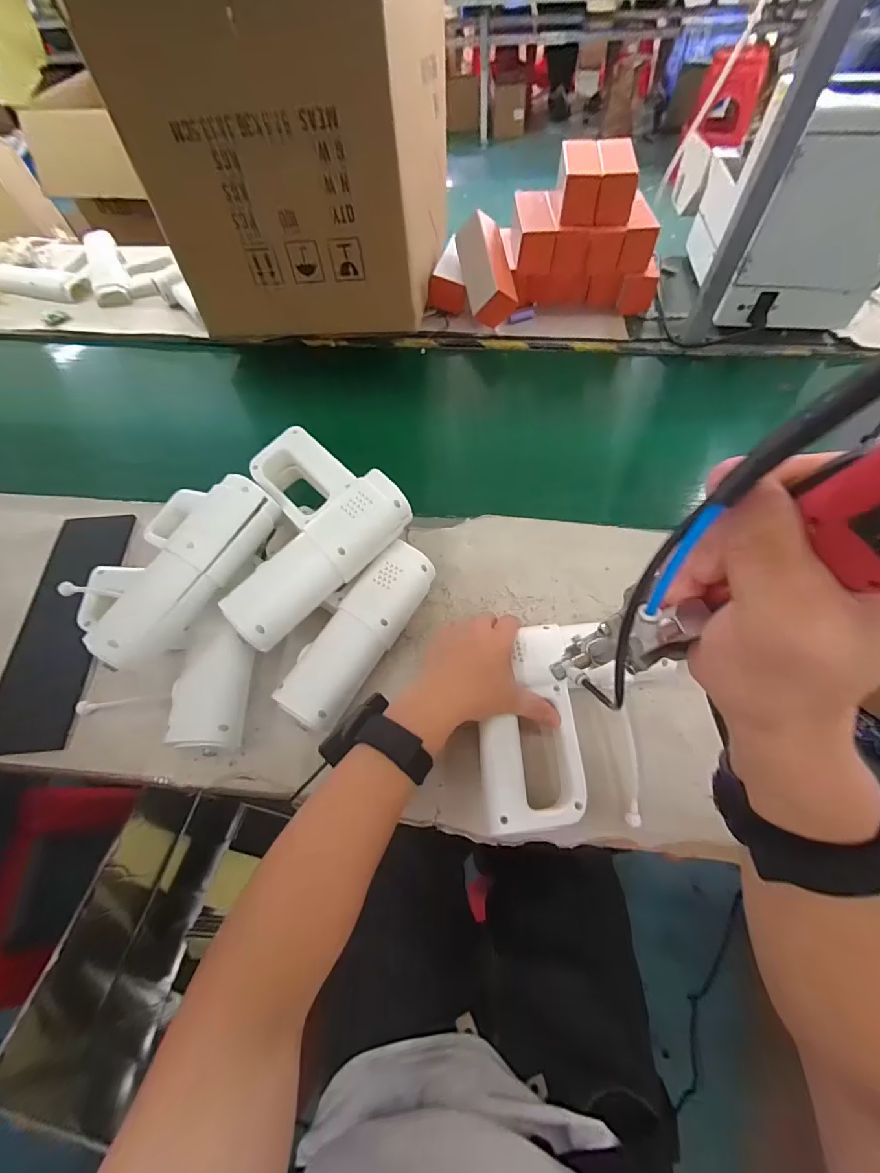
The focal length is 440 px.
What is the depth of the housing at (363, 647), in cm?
46.7
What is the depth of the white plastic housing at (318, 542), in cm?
47.9
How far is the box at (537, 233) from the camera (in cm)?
79.6
